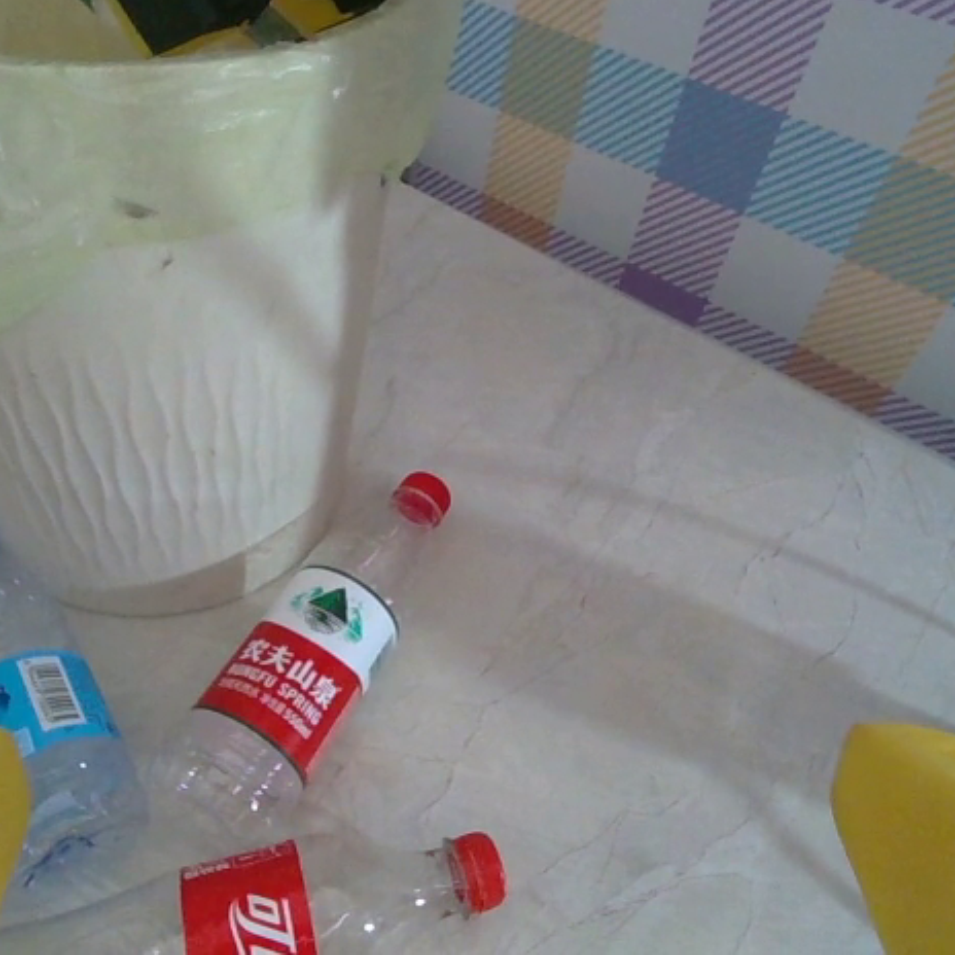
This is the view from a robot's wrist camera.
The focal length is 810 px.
### Which of the two, the red cap at <482, 888> or the bin at <112, 256>, is closer to the gripper's fingertips right now?
the bin

### Looking at the frame, which way is the bin at <112, 256> from the red-and-white label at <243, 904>, up or down?
up

### If the goal is to move the gripper away from the red-and-white label, is the correct sideways direction left or right?
right

### would the gripper's fingertips end up short of the red-and-white label after going 19 cm forward? Write 1 for yes and 0 for no.
0

